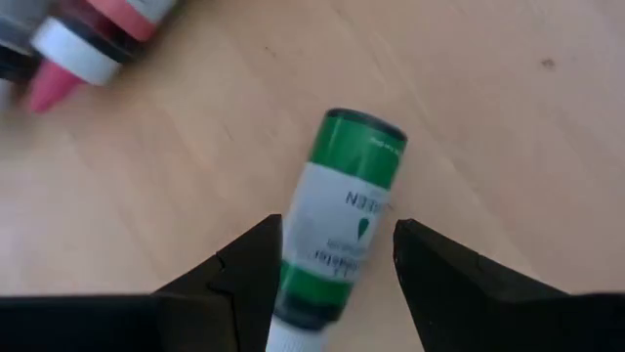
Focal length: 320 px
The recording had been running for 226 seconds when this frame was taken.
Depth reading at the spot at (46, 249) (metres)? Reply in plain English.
The camera is separated from the spot at (46, 249) by 0.159m.

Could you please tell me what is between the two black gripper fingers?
The green bottle

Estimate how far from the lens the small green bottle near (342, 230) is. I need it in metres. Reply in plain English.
The small green bottle near (342, 230) sits 0.113m from the camera.

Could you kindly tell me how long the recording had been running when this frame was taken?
It had been running for 226 seconds.

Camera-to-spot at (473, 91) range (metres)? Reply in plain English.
Judging by eye, the spot at (473, 91) is 0.145m from the camera.

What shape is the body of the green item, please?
Roughly cylindrical

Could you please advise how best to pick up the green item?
Grip its sides gently, without squeezing hard

